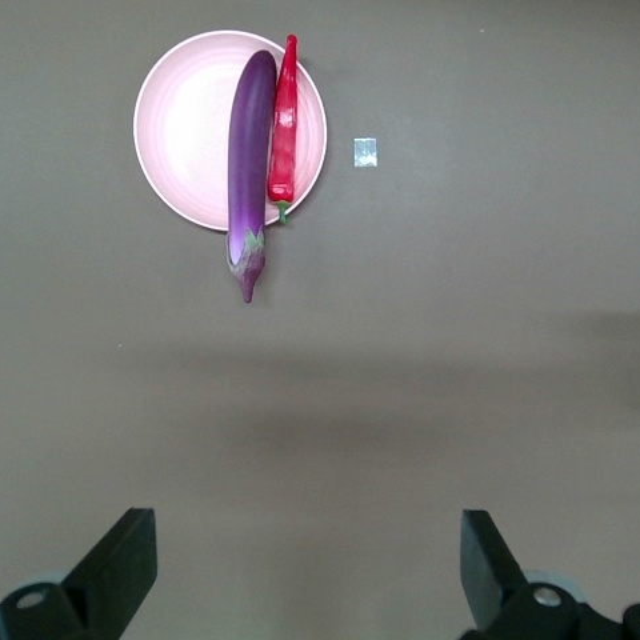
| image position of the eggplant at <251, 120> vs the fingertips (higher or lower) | higher |
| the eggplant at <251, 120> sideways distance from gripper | 7.8 centimetres left |
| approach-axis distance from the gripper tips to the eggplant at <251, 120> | 35.3 centimetres |
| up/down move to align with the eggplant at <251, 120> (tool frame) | 23.0 centimetres up |
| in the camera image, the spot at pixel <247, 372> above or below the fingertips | above |
